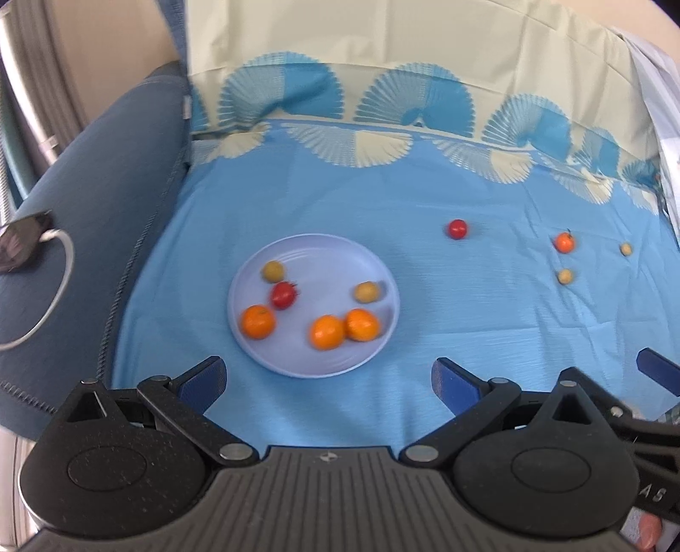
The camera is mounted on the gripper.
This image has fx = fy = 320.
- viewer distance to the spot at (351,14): 43 cm.
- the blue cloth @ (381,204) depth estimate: 49 cm.
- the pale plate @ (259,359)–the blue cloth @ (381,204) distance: 31 cm.
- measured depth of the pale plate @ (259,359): 32 cm.
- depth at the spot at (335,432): 29 cm.
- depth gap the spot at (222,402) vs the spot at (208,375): 19 cm.
